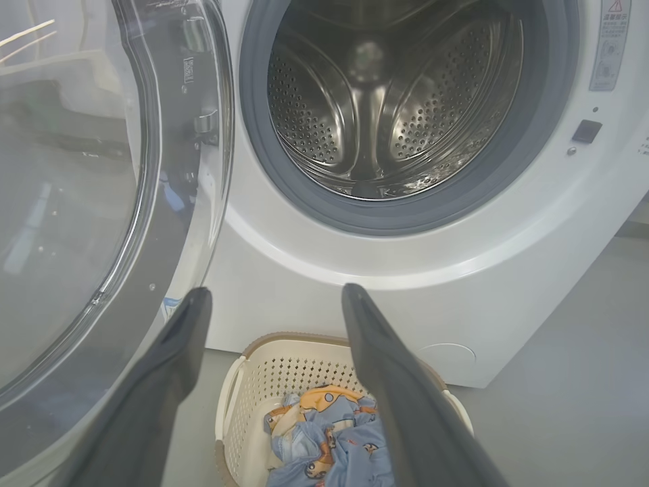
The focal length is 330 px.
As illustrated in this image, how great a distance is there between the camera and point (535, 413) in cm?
60.8

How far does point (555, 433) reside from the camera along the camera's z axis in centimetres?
58.6

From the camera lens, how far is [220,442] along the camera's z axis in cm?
33.9

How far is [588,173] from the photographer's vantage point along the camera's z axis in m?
0.378

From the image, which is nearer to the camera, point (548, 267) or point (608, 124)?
point (608, 124)

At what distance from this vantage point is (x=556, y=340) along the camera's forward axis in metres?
0.774

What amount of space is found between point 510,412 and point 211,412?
49.6 centimetres

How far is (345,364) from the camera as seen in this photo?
1.657 ft

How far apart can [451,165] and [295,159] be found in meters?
0.196

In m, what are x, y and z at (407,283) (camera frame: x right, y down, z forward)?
(0.110, 0.054, 0.465)

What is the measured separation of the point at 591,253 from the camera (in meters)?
0.425

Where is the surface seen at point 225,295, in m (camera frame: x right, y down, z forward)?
(-0.144, 0.076, 0.475)

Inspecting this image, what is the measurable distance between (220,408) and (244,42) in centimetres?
37.5

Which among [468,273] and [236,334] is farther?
[236,334]

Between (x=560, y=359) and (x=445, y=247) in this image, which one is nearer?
(x=445, y=247)

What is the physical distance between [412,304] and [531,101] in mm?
275

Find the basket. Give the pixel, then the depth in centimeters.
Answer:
[286, 365], 49.6 centimeters

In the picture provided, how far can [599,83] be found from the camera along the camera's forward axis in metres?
0.328
